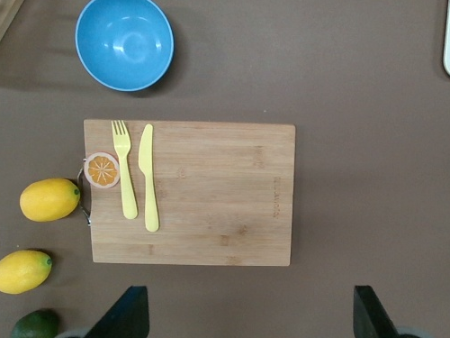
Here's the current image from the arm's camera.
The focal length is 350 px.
> How far is the fork at (121, 140) beyond where the jaws currently end, along the gripper axis, in inches?
15.0
> Where does the fork at (121, 140) lie vertically with respect to the gripper's line of approach, according to the wrist camera, in inches? Count up as positive.
2.5
> Must the end effector translate rightward to align with the fork at (121, 140)?
Nope.
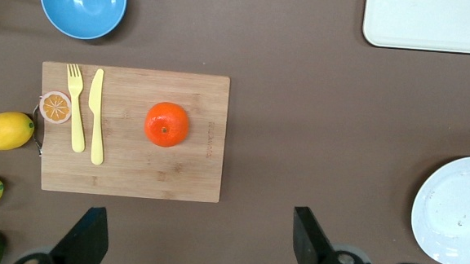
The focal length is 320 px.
> How far is the orange at (166, 123) beyond where the jaws currently end, along the gripper axis, in inches?
13.7
> Must the end effector translate rightward to align with the orange at (166, 123)?
Nope.
